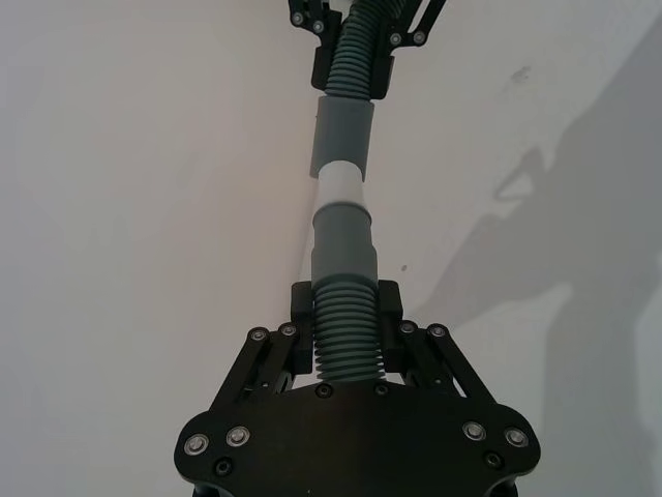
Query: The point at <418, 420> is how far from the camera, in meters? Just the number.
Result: 0.105
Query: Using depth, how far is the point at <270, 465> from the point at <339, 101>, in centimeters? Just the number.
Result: 14.0
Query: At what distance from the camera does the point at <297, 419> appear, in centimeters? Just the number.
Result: 10.5
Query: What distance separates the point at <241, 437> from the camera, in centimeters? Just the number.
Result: 10.0
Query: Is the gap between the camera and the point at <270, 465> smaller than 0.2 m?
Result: yes
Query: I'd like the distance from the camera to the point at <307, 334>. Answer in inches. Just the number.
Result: 5.7
